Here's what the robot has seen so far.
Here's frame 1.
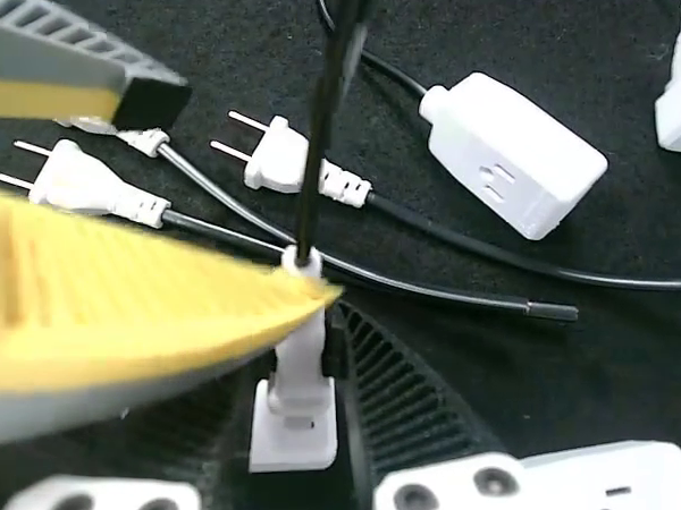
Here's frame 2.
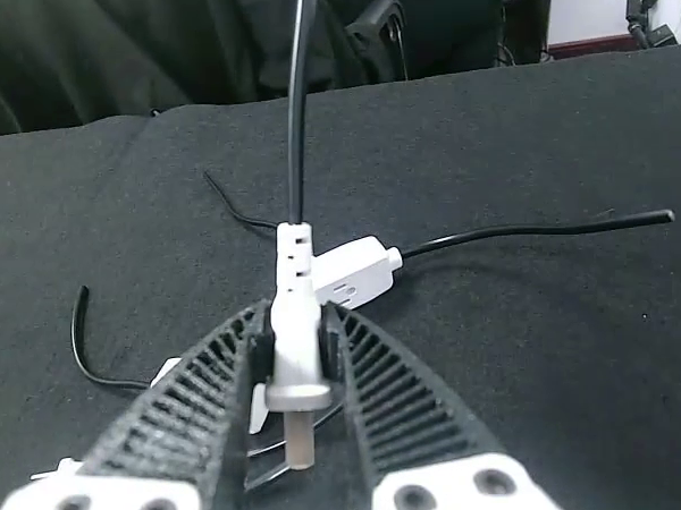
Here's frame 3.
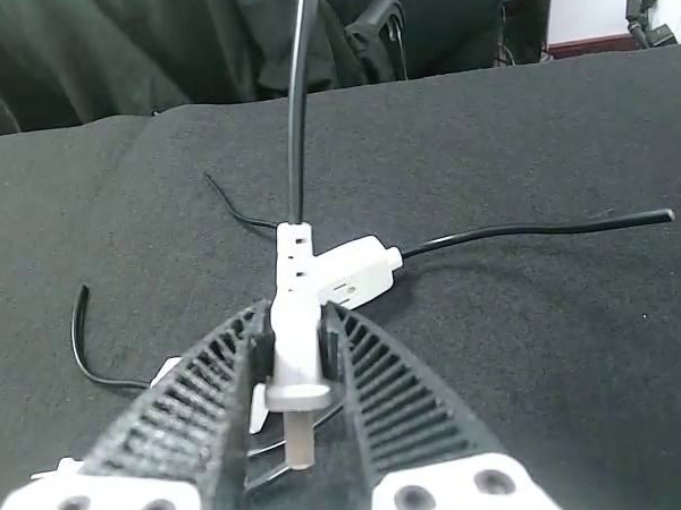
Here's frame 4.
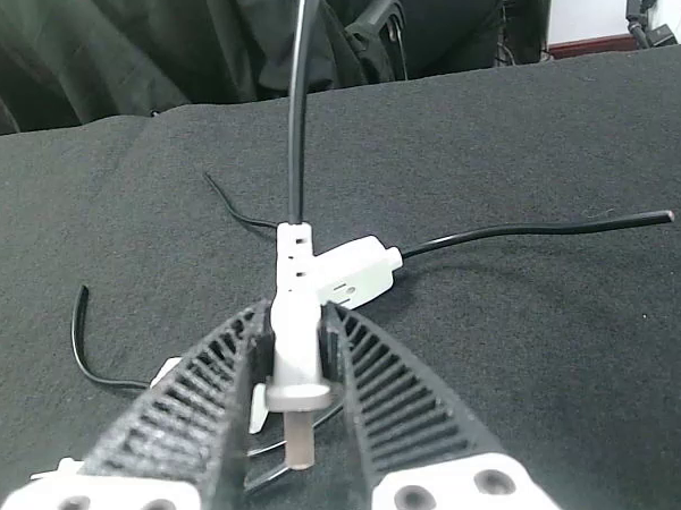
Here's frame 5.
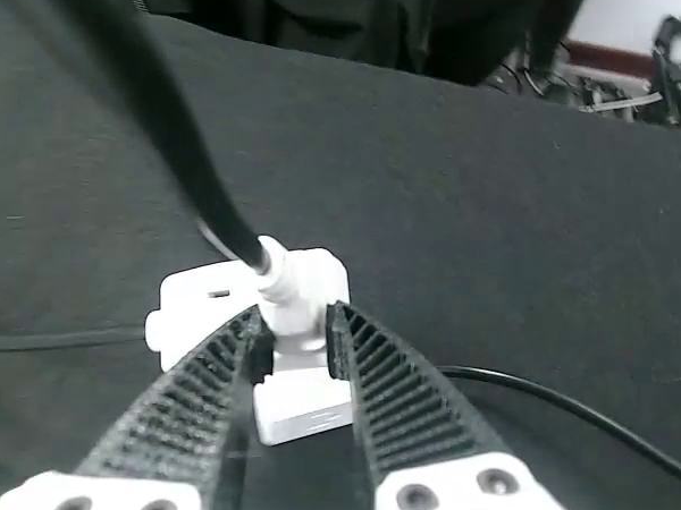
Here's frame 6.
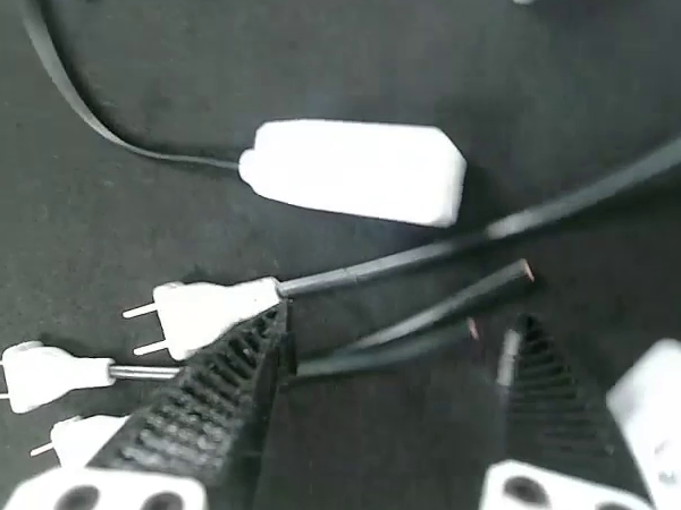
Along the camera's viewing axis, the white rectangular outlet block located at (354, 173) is 12.2 cm out.
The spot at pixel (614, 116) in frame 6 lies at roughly 12.8 cm from the camera.
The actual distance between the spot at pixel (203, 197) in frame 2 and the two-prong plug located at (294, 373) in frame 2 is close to 27.2 cm.
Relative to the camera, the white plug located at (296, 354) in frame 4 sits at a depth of 12.4 cm.
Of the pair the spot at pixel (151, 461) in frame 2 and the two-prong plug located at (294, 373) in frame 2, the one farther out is the two-prong plug located at (294, 373) in frame 2.
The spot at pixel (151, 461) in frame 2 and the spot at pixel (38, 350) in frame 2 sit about 26.9 cm from each other.
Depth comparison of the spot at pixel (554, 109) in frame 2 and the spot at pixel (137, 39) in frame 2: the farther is the spot at pixel (137, 39) in frame 2.
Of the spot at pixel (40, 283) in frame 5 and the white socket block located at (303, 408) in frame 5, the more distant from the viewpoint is the spot at pixel (40, 283) in frame 5.
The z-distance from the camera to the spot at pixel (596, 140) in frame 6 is 13.0 cm.
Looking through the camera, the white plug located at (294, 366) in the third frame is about 12.4 cm away.
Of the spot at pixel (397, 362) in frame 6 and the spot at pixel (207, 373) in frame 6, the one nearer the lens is the spot at pixel (207, 373) in frame 6.
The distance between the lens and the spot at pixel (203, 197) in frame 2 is 36.7 cm.
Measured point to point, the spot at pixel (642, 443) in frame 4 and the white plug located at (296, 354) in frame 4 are 14.4 cm apart.
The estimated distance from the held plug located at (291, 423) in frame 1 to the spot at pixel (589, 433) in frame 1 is 8.5 cm.
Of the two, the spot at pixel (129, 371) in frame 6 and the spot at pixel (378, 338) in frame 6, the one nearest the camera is the spot at pixel (378, 338) in frame 6.
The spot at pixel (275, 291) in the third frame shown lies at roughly 28.6 cm from the camera.
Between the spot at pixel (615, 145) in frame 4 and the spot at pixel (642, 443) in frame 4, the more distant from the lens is the spot at pixel (615, 145) in frame 4.
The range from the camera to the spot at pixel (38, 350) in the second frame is 30.4 cm.
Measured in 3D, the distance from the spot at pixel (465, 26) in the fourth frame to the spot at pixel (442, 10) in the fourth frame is 7.5 cm.
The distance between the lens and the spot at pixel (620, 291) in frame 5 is 23.0 cm.
